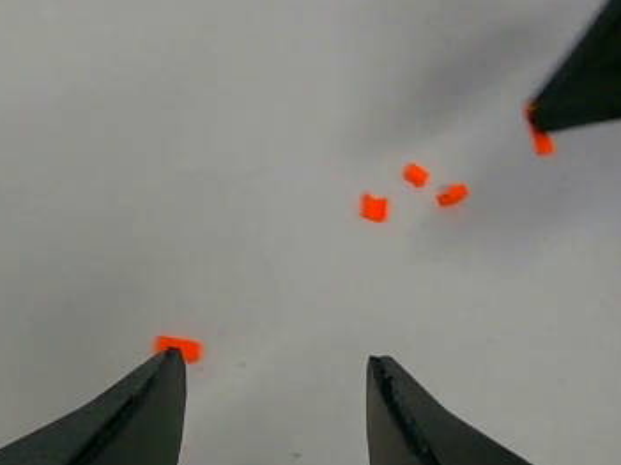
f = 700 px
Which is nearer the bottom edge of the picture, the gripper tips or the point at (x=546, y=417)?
The point at (x=546, y=417)
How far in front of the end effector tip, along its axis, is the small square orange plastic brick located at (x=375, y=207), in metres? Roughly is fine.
Approx. 0.26 m
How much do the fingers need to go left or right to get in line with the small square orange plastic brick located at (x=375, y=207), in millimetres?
Right by 54 mm
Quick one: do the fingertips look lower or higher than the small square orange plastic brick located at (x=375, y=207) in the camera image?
Lower
